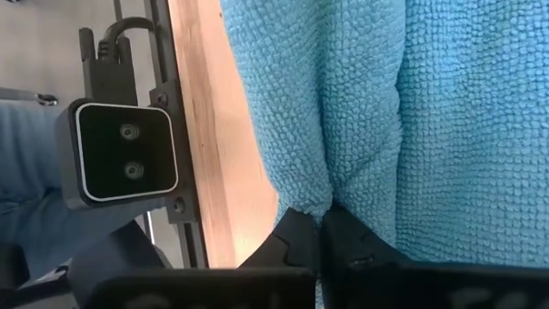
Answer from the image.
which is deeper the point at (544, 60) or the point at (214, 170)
point at (214, 170)

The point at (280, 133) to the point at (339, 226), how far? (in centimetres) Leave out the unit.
3.1

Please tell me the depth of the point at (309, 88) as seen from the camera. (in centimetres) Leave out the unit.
8.8

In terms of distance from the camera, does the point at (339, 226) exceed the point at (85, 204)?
no

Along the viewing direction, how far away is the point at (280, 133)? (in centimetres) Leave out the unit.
8.8

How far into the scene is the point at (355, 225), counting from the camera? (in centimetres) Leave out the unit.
7.9

